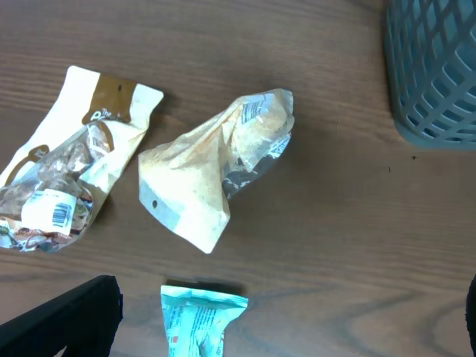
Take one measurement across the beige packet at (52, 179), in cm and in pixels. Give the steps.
Actual size: about 21.3 cm
Opposite edges: (1, 246), (130, 81)
Size in pixels = sqrt((130 - 1)^2 + (246 - 81)^2) = 209 px
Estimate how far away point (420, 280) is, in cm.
36.1
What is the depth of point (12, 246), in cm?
29.2
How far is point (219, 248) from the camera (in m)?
0.352
